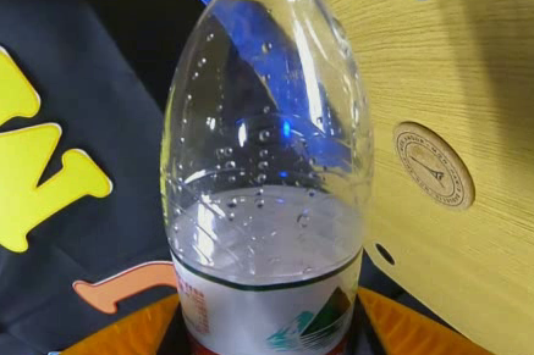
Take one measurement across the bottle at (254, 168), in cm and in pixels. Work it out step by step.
Actual span ≈ 5.4 cm
Opposite edges: (161, 164), (371, 175)
Apparent span = √((371 − 161)² + (175 − 164)²) = 210 px
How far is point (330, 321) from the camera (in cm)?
10.0
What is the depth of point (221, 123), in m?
0.09
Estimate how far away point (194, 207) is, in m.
0.09
